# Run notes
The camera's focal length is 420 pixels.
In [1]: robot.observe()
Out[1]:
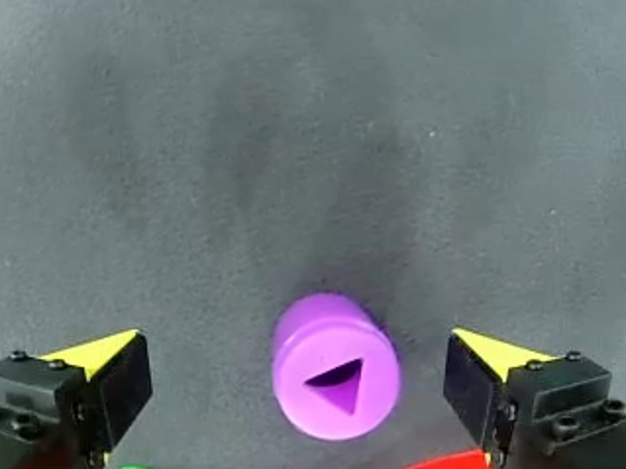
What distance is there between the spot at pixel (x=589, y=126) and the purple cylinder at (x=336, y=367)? ~149mm
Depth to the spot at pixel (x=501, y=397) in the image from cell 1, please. ~73mm
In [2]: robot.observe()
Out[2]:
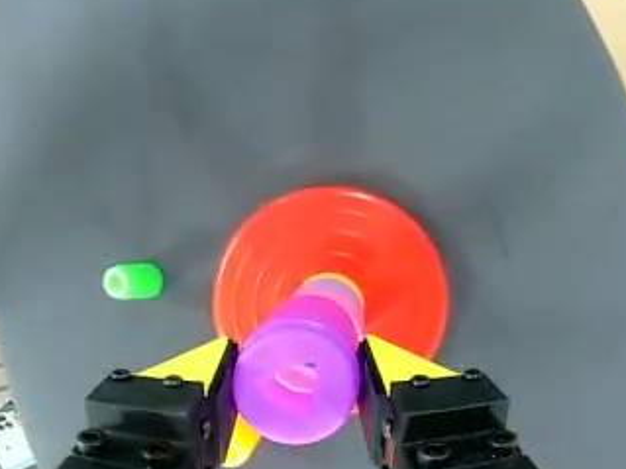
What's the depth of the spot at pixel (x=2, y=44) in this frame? ~361mm
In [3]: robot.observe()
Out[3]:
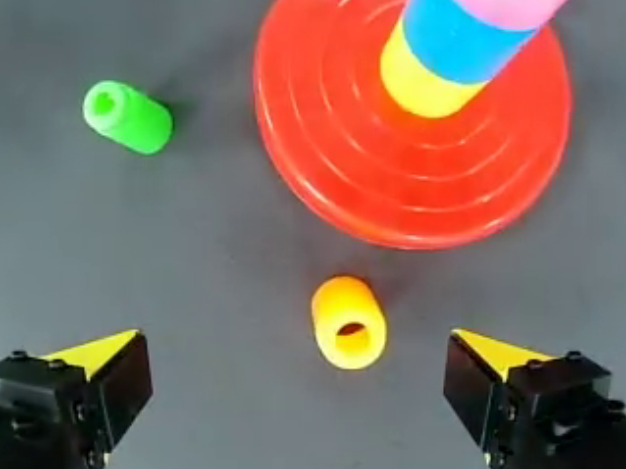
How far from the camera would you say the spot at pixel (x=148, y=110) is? ~180mm
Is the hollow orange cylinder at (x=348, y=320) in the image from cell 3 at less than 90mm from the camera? no
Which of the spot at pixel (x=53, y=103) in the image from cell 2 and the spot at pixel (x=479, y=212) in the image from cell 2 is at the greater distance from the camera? the spot at pixel (x=53, y=103) in the image from cell 2
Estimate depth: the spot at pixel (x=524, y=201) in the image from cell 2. ~294mm
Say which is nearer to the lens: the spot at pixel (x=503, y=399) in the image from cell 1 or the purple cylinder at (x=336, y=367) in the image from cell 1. the spot at pixel (x=503, y=399) in the image from cell 1
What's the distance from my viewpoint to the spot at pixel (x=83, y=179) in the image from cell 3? ~211mm
